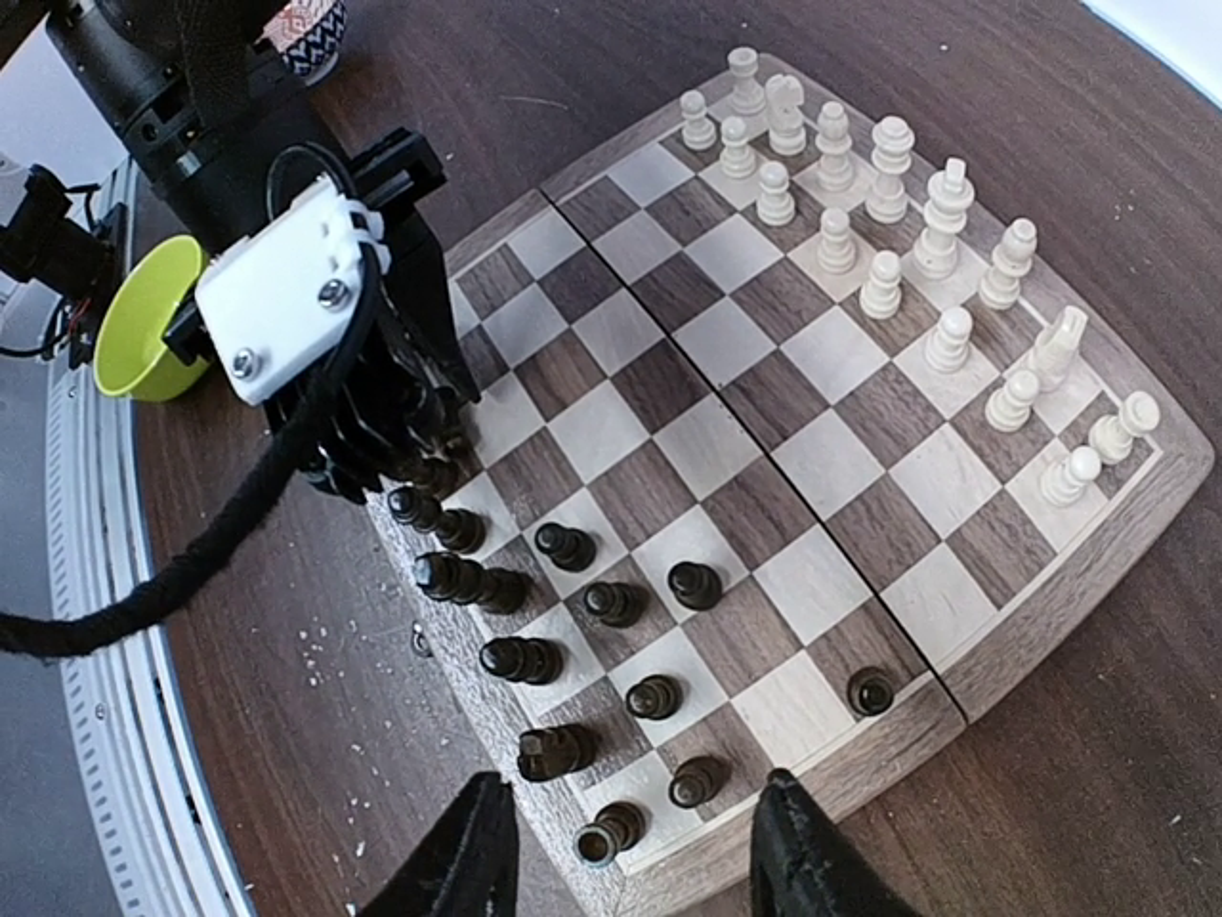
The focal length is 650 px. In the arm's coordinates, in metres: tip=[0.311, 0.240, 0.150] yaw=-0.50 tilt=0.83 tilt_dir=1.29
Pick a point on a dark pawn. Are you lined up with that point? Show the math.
Dark pawn: at (694, 583)
Spot straight below the gripper: (713, 750)
Error right in the picture ≈ -0.001 m
Error up in the picture ≈ 0.052 m
Picture right, in the arm's axes = (cos(yaw), sin(yaw)) = (cos(-0.50), sin(-0.50)) = (0.878, -0.479)
Picture up, in the arm's axes = (-sin(yaw), cos(yaw)) = (0.479, 0.878)
Move = error right · picture right + error up · picture up = -0.001 · (0.878, -0.479) + 0.052 · (0.479, 0.878) = (0.024, 0.046) m
Target = tip + move = (0.311, 0.240) + (0.024, 0.046) = (0.335, 0.286) m
Distance to move = √(0.024² + 0.046²) = 0.052 m
Lined up (within 0.02 m)? 0.052 ≥ 0.02, so no
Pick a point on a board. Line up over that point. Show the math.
Board: at (697, 400)
Spot straight below the gripper: (713, 750)
Error right in the picture ≈ 0.001 m
Error up in the picture ≈ 0.123 m
Picture right, in the arm's axes = (cos(yaw), sin(yaw)) = (cos(-0.50), sin(-0.50)) = (0.878, -0.479)
Picture up, in the arm's axes = (-sin(yaw), cos(yaw)) = (0.479, 0.878)
Move = error right · picture right + error up · picture up = 0.001 · (0.878, -0.479) + 0.123 · (0.479, 0.878) = (0.060, 0.108) m
Target = tip + move = (0.311, 0.240) + (0.060, 0.108) = (0.371, 0.348) m
Distance to move = √(0.060² + 0.108²) = 0.124 m
Lined up before the move (within 0.02 m)? 0.124 ≥ 0.02, so no
